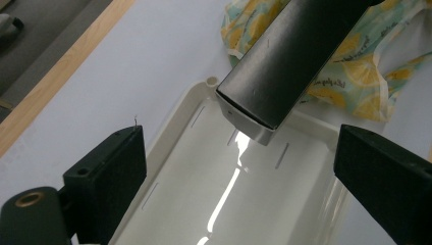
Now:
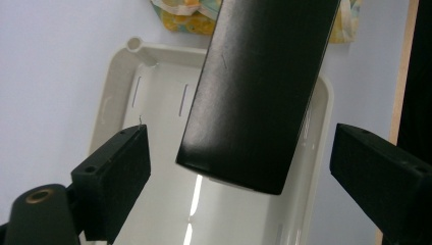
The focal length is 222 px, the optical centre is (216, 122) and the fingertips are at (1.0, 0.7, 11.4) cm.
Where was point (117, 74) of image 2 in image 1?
[190, 99]
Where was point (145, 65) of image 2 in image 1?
[210, 99]
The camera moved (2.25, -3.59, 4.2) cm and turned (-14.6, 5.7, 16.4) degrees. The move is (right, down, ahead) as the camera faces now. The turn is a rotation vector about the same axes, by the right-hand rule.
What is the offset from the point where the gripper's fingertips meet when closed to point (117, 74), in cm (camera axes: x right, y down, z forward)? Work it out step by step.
Same point in image 1: (190, 99)
Lens distortion: small
With the camera's turn undone = (190, 99) rotated by (14.6, -5.7, -16.4) degrees = (151, 51)
Disparity in x = 151 - 117 = 34 px
Pixels from centre = 151 - 216 = -65 px
Depth = (focal length × move right - pixels from centre × move ahead) / disparity = (222 × 2.25 - (-65) × 4.2) / 34 = (499.5 - (-273)) / 34 = 772.5 / 34 = 22.7 cm
Right of the camera = (x - centre x) × depth / focal length = (117 - 216) × 22.7 / 222 = -10.1 cm
Down from the camera = (y - centre y) × depth / focal length = (74 - 122) × 22.7 / 222 = -4.9 cm
Offset = (right, down, depth) - fingertips = (-10.1, -4.9, 22.7) - (1.0, 0.7, 11.4) = (-11.1, -5.6, 11.3) cm
Would closing now pinch that exact spot? no
